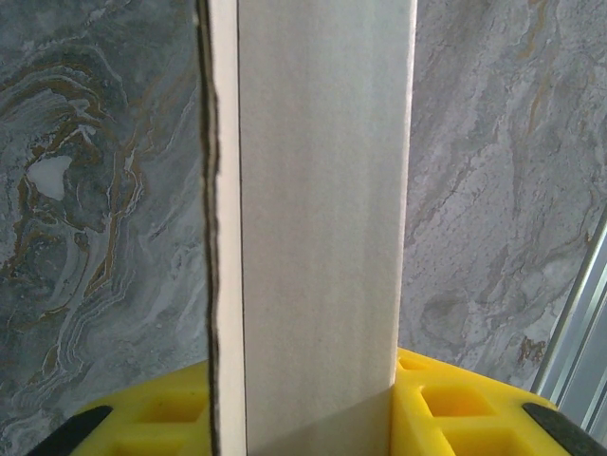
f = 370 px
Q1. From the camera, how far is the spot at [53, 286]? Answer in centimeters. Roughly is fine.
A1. 18 cm

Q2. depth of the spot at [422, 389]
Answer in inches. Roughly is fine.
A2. 3 in

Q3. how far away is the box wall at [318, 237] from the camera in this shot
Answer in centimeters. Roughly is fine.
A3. 6 cm

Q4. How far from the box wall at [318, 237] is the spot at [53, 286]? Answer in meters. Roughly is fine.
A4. 0.18 m

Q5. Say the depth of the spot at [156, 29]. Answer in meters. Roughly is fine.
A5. 0.17 m

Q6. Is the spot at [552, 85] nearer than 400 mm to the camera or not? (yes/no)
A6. yes

